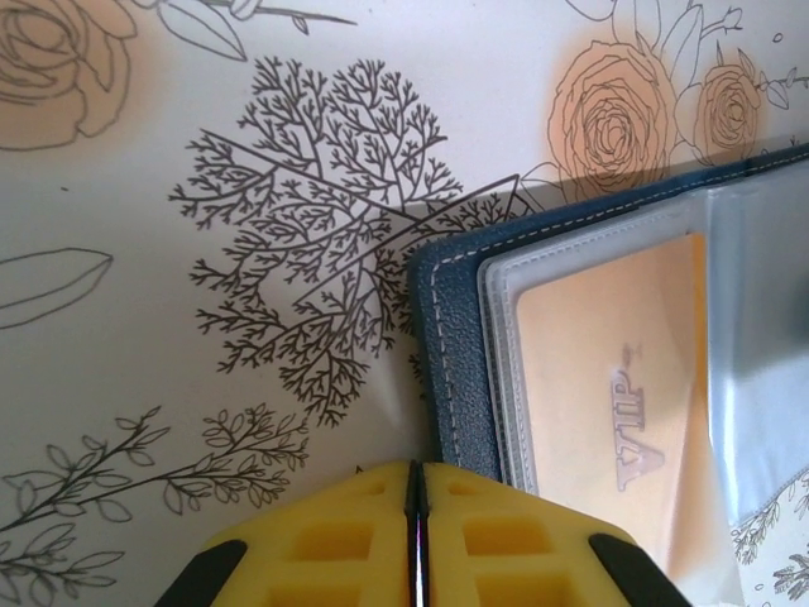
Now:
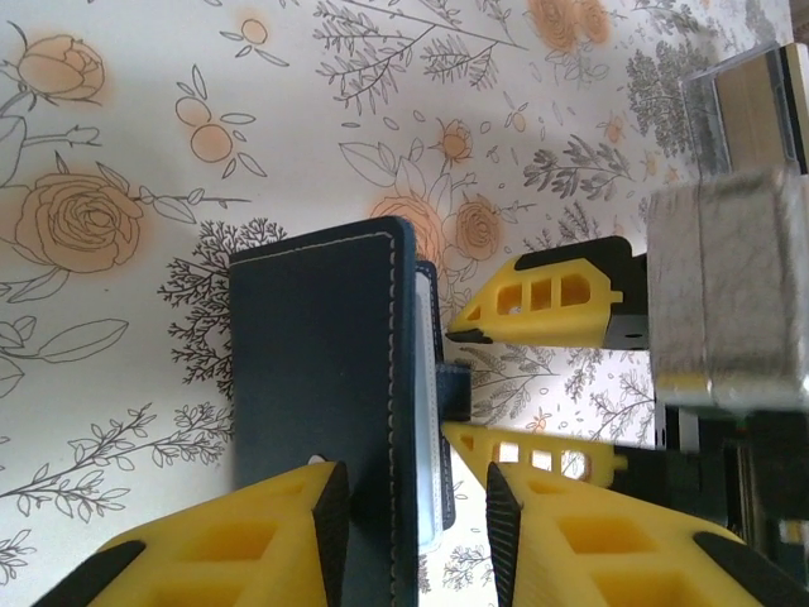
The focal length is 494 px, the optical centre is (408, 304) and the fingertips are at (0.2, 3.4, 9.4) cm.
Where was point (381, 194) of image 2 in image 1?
[587, 33]
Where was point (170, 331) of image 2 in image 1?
[194, 276]
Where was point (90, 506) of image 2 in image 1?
[52, 583]
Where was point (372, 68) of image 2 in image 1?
out of view
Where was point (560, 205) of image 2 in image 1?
out of view
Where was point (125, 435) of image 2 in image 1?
[113, 463]
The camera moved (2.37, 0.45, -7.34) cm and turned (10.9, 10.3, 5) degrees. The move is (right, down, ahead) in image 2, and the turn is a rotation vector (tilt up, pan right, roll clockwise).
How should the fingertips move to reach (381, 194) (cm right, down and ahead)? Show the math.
Same point in image 1: (587, 33)
Lens distortion: small
Without the rotation = (587, 33) rotated by (-10.9, -10.3, -5) degrees = (464, 144)
Parallax in x = 464 − 381 = 83 px
Pixels from centre = 464 − 408 = 56 px
Depth = (focal length × move right − pixels from centre × move ahead) / parallax = (494 × 2.37 − 56 × (-7.34)) / 83 = (1170.78 − (-411.04)) / 83 = 1581.82 / 83 = 19.1 cm
Right of the camera = (x − centre x) × depth / focal length = (381 − 408) × 19.1 / 494 = -1.0 cm
Down from the camera = (y − centre y) × depth / focal length = (194 − 304) × 19.1 / 494 = -4.3 cm
Offset = (right, down, depth) − fingertips = (-1.0, -4.3, 19.1) − (0.2, 3.4, 9.4) = (-1.2, -7.7, 9.7) cm
Between the fingers? no
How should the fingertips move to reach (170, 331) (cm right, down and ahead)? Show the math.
Same point in image 1: (194, 276)
Lens distortion: small
Without the rotation = (194, 276) rotated by (-10.9, -10.3, -5) degrees = (77, 398)
Parallax in x = 77 − 170 = -93 px
Pixels from centre = 77 − 408 = -331 px
Depth = (focal length × move right − pixels from centre × move ahead) / parallax = (494 × 2.37 − (-331) × (-7.34)) / (-93) = (1170.78 − 2429.54) / (-93) = -1258.76 / (-93) = 13.5 cm
Right of the camera = (x − centre x) × depth / focal length = (170 − 408) × 13.5 / 494 = -6.5 cm
Down from the camera = (y − centre y) × depth / focal length = (331 − 304) × 13.5 / 494 = 0.7 cm
Offset = (right, down, depth) − fingertips = (-6.5, 0.7, 13.5) − (0.2, 3.4, 9.4) = (-6.7, -2.7, 4.1) cm
Between the fingers? no
